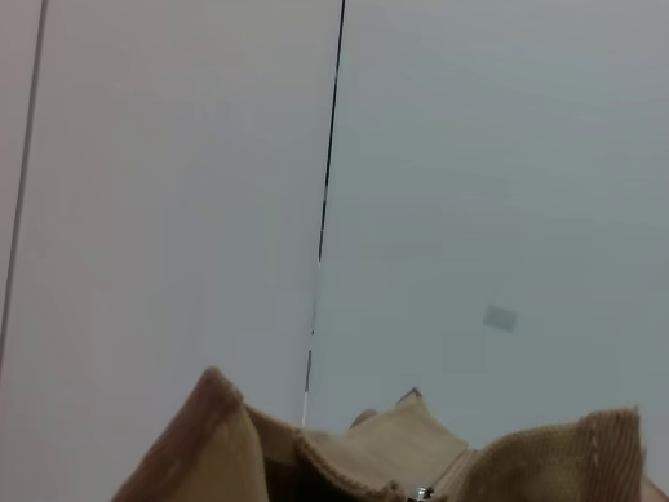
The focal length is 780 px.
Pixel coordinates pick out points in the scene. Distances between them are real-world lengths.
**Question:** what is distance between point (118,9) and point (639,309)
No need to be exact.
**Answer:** 0.51 metres

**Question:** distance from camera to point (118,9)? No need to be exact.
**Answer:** 0.54 metres

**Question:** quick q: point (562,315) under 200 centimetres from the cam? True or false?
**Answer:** true

